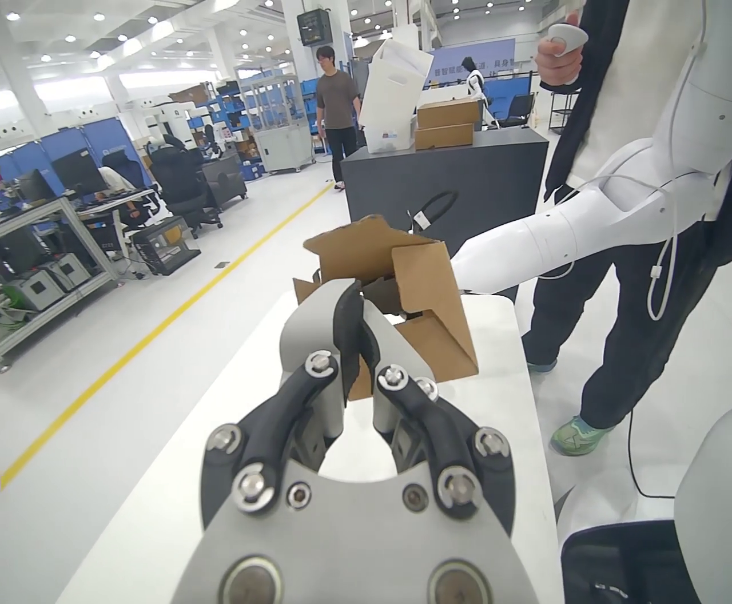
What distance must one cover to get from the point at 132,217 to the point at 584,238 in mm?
3790

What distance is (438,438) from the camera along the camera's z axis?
2.67 inches

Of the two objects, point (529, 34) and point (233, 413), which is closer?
point (233, 413)

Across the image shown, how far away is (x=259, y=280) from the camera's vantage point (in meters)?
2.24

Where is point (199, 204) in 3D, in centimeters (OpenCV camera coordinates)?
(-204.2, -131.0, 348.8)

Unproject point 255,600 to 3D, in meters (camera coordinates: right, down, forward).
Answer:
(-0.018, 0.051, 0.044)

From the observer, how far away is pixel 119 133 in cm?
450.7

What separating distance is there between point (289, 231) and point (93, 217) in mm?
1846

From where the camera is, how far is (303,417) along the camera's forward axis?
0.08 m

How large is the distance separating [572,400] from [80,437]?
2308mm

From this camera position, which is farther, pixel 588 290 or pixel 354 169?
pixel 354 169

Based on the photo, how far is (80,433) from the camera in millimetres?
1292

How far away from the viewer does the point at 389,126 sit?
3.435ft

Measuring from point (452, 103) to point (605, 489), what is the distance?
123.7 centimetres

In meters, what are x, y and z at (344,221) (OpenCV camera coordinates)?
(-0.130, -0.911, 2.986)

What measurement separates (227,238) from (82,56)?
5.84 metres

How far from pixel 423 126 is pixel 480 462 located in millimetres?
1170

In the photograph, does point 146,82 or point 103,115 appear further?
point 146,82

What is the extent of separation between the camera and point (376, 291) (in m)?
0.17

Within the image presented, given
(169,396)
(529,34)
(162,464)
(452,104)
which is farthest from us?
(529,34)

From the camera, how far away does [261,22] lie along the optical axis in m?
5.44

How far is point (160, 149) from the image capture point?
3284 mm

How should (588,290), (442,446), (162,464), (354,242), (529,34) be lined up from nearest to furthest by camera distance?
(442,446), (354,242), (162,464), (588,290), (529,34)
